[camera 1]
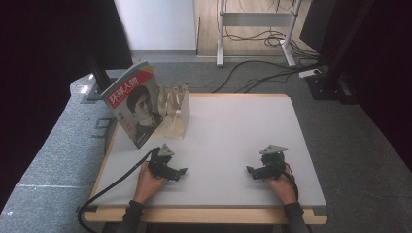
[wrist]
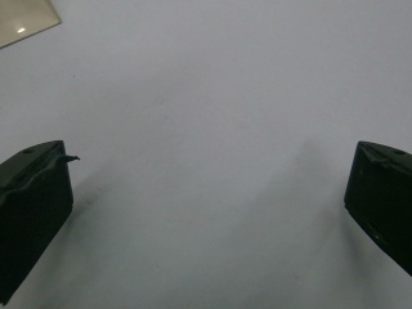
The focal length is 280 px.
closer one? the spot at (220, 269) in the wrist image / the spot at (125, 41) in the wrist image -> the spot at (220, 269) in the wrist image
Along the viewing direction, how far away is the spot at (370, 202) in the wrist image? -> 8.1 centimeters
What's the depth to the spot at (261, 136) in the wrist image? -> 11.7 centimeters
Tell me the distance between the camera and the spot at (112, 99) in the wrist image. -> 11.8 centimeters
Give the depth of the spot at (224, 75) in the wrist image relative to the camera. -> 12.9 centimeters
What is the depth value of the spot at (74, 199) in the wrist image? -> 9.9 centimeters
